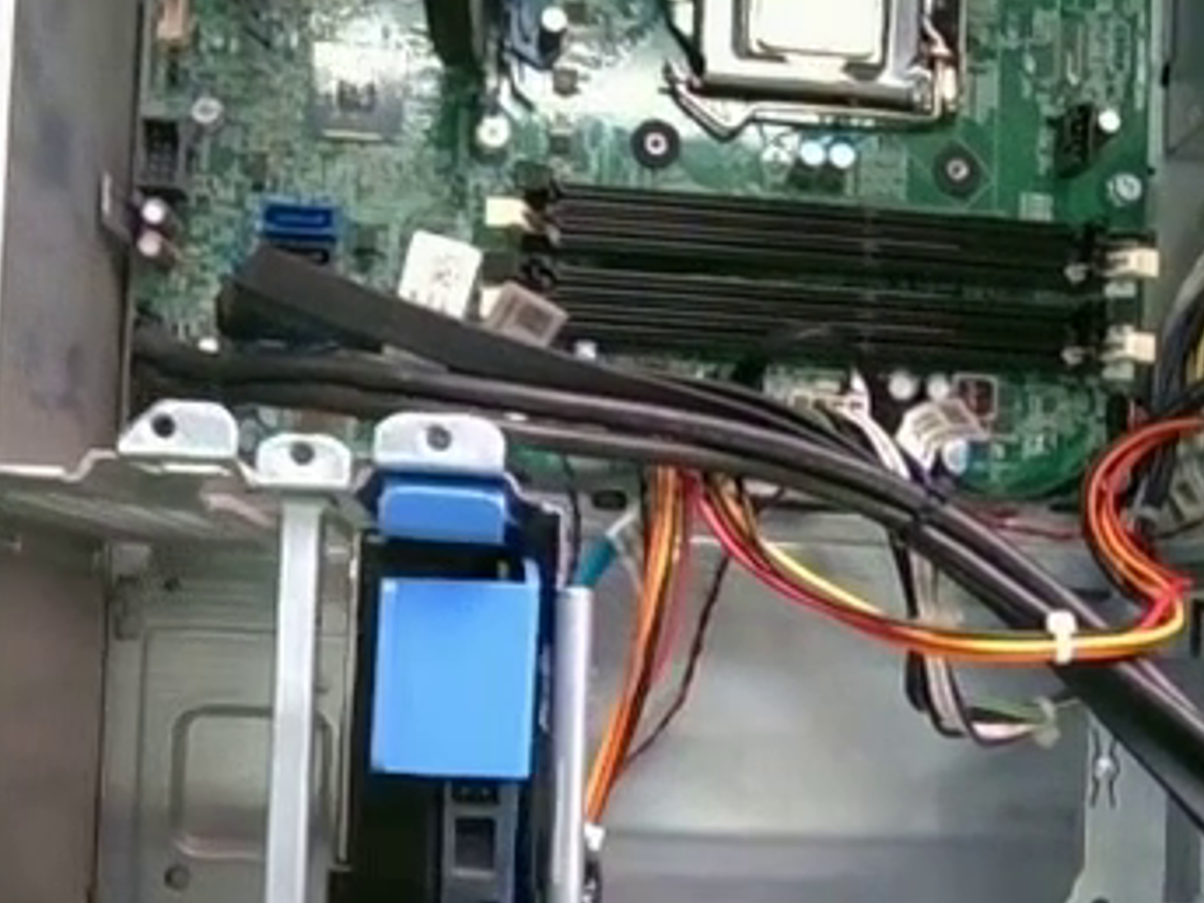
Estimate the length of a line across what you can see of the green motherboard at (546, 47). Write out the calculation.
Actual size ≈ 24.5 cm
Edges: (145, 47), (1149, 47)
Size in the image = 1149 − 145 = 1004 px
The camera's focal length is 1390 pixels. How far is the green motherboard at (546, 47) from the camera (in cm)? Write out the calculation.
Depth = focal length × actual size ÷ size in the image = 1390 × 24.5 ÷ 1004 = 33.9 cm
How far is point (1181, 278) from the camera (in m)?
0.355
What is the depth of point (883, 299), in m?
0.331
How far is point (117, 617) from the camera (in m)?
0.328
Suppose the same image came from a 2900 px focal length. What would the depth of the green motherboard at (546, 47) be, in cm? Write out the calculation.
Depth = focal length × actual size ÷ size in the image = 2900 × 24.5 ÷ 1004 = 70.8 cm
